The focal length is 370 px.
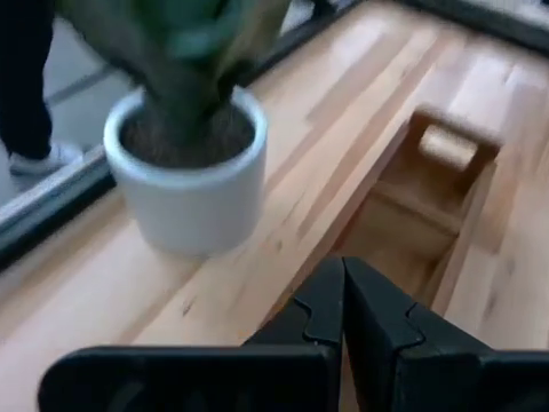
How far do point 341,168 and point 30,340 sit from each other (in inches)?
9.69

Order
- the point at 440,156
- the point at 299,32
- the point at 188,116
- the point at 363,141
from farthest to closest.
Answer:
1. the point at 299,32
2. the point at 363,141
3. the point at 440,156
4. the point at 188,116

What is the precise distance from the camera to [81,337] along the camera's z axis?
225 millimetres

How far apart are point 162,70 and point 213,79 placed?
24 millimetres

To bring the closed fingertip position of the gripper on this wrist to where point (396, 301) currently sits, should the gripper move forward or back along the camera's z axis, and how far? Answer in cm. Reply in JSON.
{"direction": "back", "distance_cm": 3.6}

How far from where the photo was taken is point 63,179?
277 millimetres

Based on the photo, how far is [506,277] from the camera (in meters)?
0.258

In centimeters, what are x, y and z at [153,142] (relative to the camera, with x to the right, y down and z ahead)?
(-7.0, -3.7, 22.7)

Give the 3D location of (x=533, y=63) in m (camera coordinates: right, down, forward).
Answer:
(0.353, -0.195, 0.468)

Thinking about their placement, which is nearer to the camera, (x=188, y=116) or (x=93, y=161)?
(x=188, y=116)

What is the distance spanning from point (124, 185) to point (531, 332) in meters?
0.278

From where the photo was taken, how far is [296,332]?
0.062 meters

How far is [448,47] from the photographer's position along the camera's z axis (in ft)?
1.572

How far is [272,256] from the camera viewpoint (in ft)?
0.866

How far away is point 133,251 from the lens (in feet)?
0.860

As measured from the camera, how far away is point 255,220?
0.894 ft

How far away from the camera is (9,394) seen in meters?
0.207

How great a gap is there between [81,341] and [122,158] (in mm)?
109

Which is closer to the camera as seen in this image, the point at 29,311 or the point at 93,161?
the point at 29,311

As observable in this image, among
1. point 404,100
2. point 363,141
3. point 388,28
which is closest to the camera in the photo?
point 363,141

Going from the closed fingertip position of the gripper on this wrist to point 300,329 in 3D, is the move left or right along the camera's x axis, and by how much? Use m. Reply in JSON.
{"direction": "left", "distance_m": 0.017}

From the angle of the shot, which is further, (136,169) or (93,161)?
(93,161)

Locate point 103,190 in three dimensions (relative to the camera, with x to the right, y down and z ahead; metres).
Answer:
(-0.124, -0.011, 0.284)

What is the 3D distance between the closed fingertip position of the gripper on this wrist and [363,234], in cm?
16.6

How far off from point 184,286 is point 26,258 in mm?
104

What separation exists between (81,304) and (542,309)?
1.009 ft

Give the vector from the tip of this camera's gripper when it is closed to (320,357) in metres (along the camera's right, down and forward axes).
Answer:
(-0.017, -0.006, -0.073)
